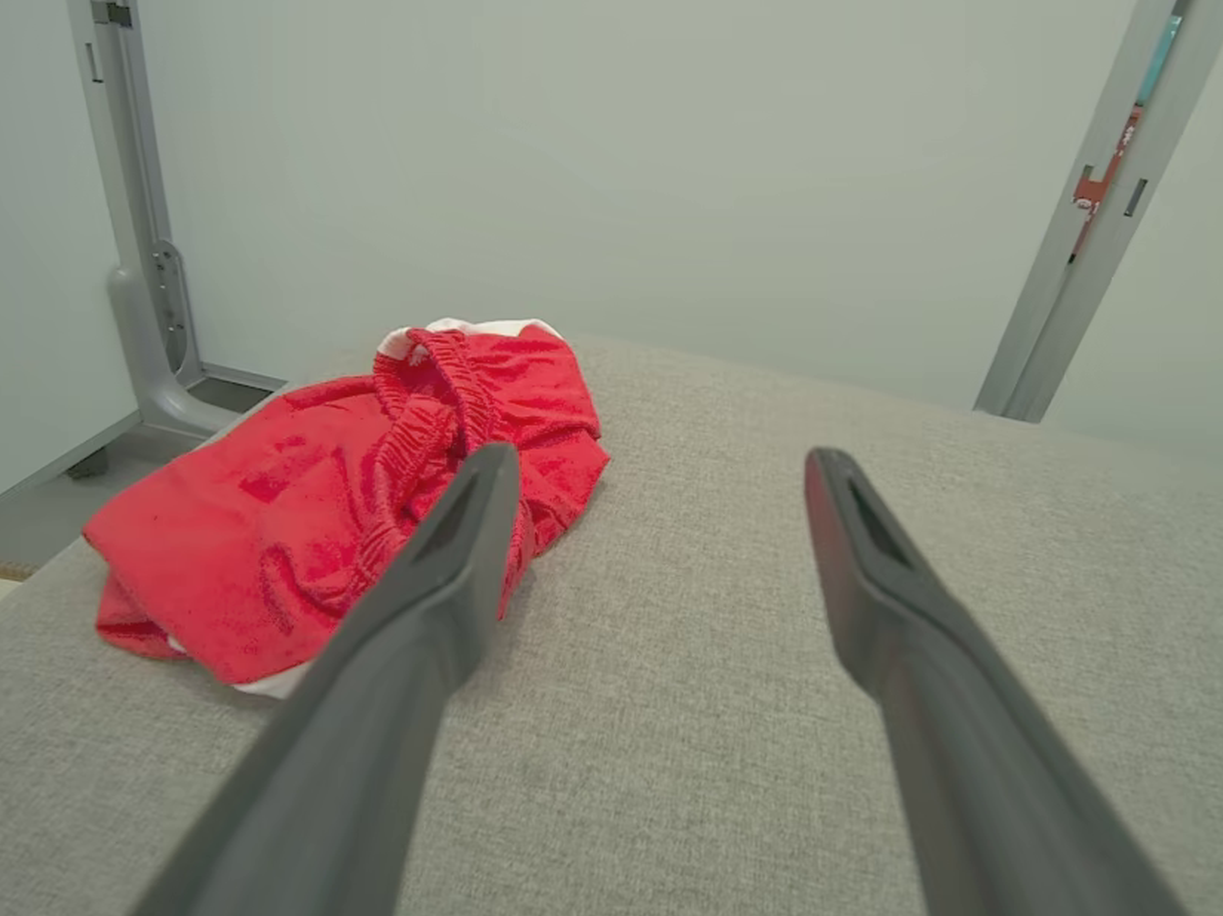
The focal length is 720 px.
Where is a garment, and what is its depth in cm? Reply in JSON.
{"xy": [245, 541], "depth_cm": 24.2}
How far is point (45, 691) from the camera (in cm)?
22.5
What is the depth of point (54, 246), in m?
0.68
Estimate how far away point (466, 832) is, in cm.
20.1
